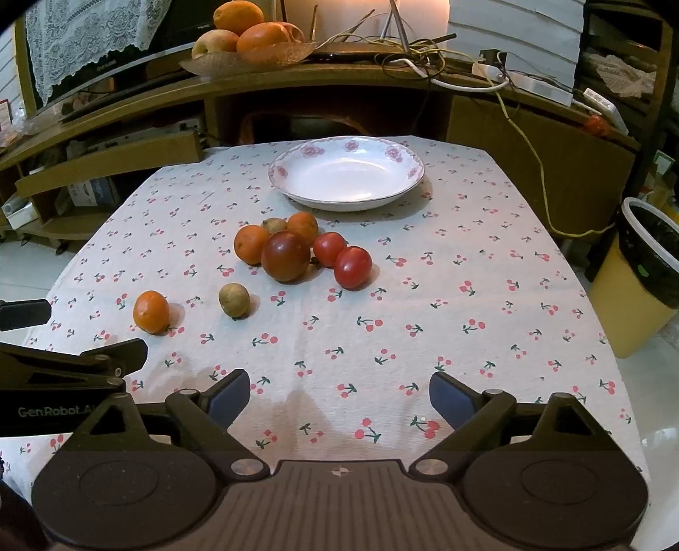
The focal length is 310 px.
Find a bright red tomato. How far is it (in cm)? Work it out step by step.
Pixel: (352, 265)
Endpoints: (345, 288), (359, 247)
Apparent size = sqrt((359 - 345)**2 + (288 - 247)**2) = 43 px
True size ~ 3.5 cm
Distance from the camera = focal length * true size / apparent size = 310 * 3.5 / 43 = 25.2 cm
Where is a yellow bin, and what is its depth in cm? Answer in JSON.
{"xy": [609, 299], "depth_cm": 47.4}
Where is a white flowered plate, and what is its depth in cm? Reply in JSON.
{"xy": [343, 173], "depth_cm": 38.4}
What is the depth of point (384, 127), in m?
0.517
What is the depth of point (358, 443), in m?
0.174
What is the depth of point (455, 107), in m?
0.429
